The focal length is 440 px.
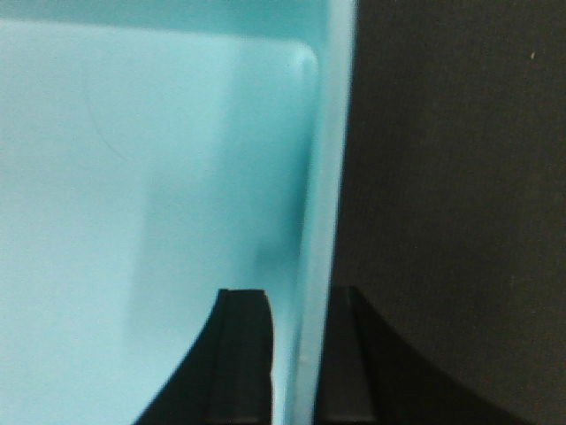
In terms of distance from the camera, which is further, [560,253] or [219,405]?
[560,253]

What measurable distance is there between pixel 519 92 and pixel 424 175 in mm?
68

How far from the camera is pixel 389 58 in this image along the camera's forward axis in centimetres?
24.4

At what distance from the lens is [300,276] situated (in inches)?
6.56

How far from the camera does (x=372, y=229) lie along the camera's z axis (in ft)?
0.756

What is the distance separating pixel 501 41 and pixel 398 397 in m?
0.232

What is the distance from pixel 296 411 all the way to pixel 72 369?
0.420 ft

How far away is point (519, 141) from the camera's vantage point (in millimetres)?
231

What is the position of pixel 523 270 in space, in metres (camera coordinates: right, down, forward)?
(0.121, 0.036, 0.220)

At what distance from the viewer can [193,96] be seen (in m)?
0.173

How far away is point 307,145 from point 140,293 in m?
0.087

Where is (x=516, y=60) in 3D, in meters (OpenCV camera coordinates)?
(0.127, -0.075, 0.238)

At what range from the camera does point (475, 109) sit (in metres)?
0.237

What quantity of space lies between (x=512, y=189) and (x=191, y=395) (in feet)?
0.688

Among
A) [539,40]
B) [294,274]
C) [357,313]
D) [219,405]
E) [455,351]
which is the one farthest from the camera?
[539,40]

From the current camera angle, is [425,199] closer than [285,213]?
No

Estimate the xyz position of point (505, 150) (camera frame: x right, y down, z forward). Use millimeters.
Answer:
(118, -26, 231)

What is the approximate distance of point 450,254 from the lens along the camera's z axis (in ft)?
0.739

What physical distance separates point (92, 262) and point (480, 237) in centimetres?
18.4

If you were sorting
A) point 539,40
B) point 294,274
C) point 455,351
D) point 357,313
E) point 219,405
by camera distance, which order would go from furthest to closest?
point 539,40 > point 455,351 > point 294,274 > point 357,313 > point 219,405

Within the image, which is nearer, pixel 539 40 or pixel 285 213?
pixel 285 213

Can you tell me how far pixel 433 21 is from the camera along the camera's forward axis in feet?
0.804

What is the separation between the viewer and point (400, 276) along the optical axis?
22.5 cm
